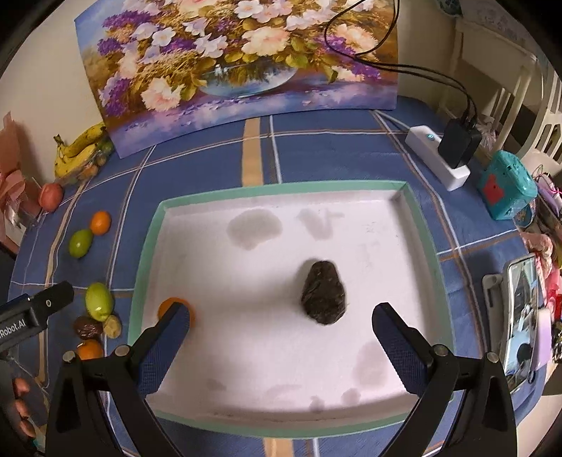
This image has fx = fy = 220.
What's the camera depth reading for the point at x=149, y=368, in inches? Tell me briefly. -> Approximately 2.3 inches.
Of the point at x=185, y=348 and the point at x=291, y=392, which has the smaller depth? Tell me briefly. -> The point at x=291, y=392 is in front.
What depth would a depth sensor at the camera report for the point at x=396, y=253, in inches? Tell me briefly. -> It's about 7.9 inches away.
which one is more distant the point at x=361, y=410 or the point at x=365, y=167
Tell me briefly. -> The point at x=365, y=167, it's more distant.
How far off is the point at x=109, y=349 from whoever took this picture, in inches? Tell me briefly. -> 6.6 inches or so.
